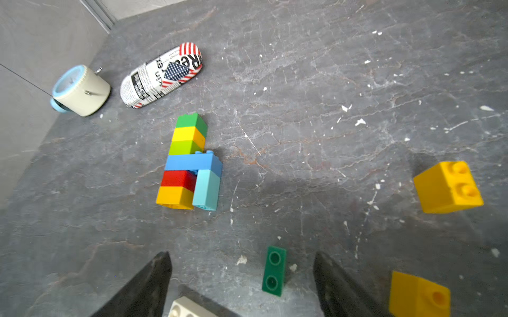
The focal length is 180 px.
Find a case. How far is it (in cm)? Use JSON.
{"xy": [162, 75], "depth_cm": 29.5}
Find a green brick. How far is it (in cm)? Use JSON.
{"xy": [273, 270], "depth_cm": 14.5}
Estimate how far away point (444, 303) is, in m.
0.11
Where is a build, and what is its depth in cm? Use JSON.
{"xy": [190, 164], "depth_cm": 21.1}
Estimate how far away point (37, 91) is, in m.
0.42
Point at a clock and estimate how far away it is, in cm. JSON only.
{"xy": [80, 90], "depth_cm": 32.3}
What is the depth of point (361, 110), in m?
0.22
